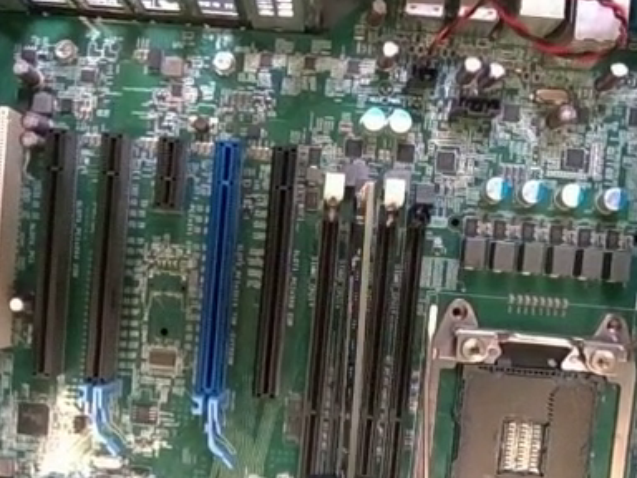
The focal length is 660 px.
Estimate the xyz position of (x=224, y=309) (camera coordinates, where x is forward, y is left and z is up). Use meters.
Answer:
(0.231, 0.033, -0.025)

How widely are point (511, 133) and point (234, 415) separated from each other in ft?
0.469

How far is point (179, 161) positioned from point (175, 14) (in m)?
0.053

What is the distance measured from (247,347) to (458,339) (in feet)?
0.248

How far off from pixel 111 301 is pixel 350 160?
0.100 meters

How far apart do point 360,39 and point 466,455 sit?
0.155m

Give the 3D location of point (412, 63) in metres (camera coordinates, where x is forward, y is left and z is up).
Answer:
(0.242, -0.033, 0.062)

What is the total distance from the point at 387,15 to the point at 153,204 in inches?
4.23

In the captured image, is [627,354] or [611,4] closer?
[611,4]

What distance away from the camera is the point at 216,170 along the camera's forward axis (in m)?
0.230

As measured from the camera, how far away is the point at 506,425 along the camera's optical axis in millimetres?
235

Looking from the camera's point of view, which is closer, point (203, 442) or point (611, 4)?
point (611, 4)

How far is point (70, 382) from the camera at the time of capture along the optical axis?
0.234 meters

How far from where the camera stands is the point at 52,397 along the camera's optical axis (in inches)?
9.19

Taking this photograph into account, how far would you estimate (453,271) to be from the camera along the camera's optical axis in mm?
238

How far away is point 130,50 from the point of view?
0.792 feet

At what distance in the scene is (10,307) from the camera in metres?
0.230

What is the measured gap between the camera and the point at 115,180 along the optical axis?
0.750 feet

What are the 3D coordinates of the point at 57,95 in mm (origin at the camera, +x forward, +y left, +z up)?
(240, 95, 52)

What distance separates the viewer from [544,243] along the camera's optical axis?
0.775 feet

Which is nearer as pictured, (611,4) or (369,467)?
(611,4)
